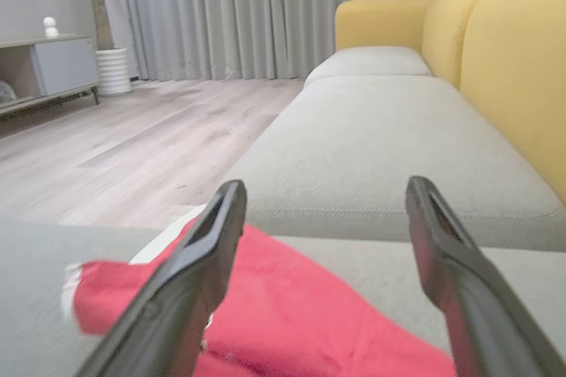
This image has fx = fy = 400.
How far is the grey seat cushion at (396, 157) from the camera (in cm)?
71.5
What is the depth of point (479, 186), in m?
0.583
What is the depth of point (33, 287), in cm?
34.7
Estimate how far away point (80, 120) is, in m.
2.481
